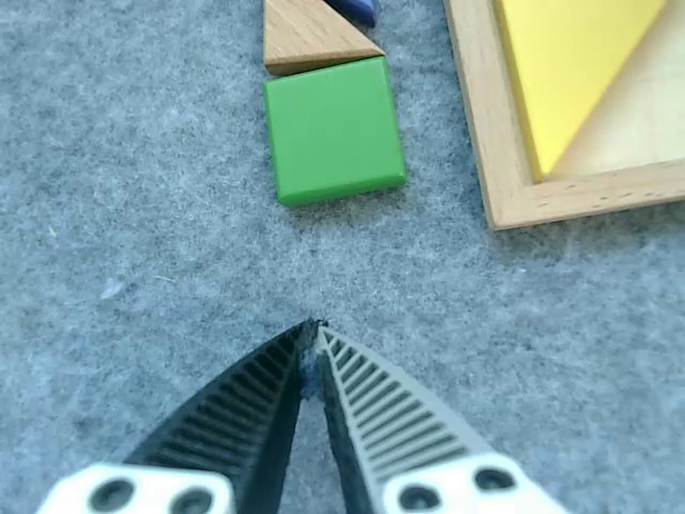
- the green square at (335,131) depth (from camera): 12.9 centimetres.
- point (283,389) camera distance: 10.2 centimetres.
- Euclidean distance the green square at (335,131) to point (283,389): 6.8 centimetres.
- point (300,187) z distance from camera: 12.8 centimetres.
